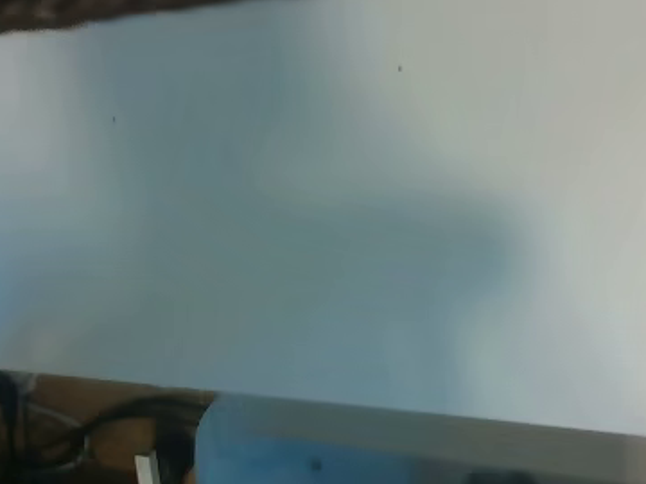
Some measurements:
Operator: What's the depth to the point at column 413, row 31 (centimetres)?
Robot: 34.5 centimetres
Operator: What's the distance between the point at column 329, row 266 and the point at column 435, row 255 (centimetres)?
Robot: 4.7 centimetres
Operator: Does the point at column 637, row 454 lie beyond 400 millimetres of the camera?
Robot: no
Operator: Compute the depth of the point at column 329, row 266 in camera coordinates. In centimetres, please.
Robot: 38.3 centimetres
